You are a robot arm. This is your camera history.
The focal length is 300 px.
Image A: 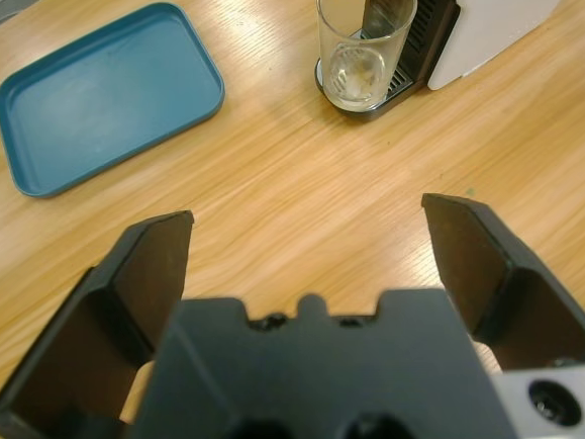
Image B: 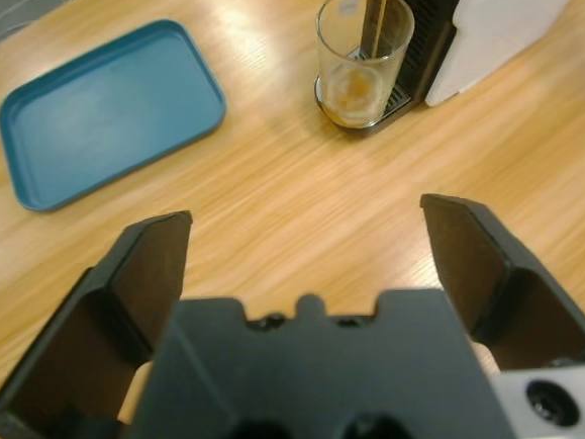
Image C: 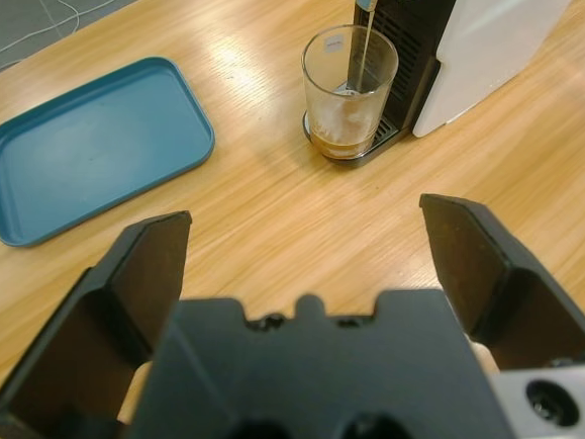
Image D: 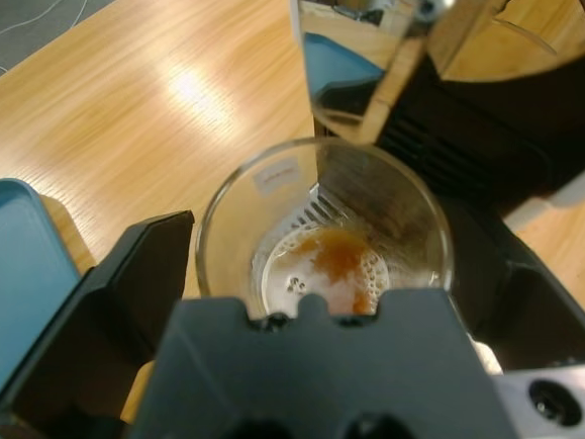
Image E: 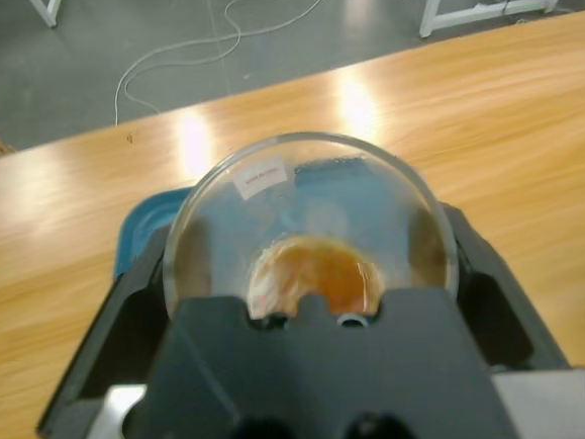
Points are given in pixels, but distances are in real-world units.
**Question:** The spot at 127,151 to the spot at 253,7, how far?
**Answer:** About 195.8cm

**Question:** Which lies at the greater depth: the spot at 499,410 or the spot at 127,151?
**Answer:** The spot at 127,151

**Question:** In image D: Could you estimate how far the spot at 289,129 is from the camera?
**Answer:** About 23.9cm

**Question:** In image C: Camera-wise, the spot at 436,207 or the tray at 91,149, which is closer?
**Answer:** The spot at 436,207

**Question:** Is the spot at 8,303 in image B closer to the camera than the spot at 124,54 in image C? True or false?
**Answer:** True

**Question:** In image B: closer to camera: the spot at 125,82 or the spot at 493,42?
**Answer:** The spot at 493,42

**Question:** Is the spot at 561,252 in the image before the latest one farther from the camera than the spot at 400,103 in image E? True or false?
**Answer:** False

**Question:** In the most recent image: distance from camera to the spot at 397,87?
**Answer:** About 29.8cm

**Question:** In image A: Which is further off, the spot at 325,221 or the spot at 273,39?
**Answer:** The spot at 273,39

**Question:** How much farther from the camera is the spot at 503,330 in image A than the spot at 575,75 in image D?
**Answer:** 2.5cm

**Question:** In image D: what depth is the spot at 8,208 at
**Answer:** About 22.9cm

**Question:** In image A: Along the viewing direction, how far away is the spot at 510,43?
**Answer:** About 32.1cm

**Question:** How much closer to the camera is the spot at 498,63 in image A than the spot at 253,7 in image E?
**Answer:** 152.4cm

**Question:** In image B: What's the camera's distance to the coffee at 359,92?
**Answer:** About 25.7cm

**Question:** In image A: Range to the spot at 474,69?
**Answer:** About 32.0cm

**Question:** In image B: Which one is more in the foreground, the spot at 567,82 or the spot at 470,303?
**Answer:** The spot at 470,303

